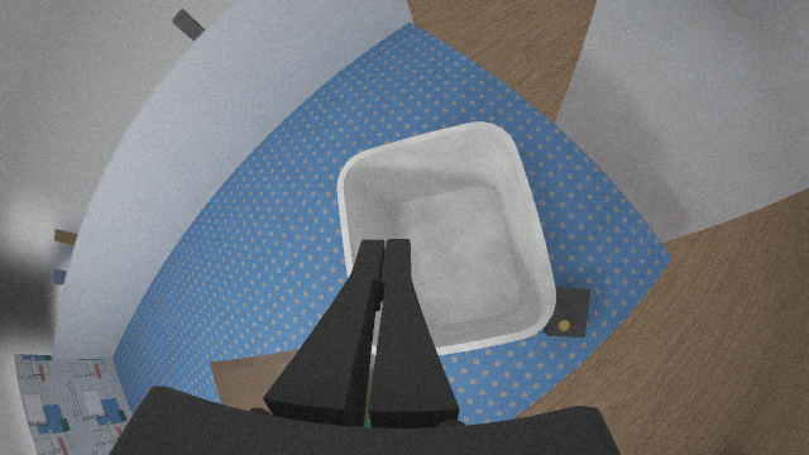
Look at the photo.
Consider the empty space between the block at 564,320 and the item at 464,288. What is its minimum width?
5cm
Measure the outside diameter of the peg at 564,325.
2cm
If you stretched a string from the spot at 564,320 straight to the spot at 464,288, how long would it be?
18cm
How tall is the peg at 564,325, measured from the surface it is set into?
1cm
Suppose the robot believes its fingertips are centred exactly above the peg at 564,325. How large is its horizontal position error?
21cm
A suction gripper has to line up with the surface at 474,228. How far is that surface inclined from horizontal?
0°
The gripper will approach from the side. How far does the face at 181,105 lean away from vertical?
0°
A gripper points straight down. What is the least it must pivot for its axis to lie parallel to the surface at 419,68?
90°
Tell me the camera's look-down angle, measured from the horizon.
72°
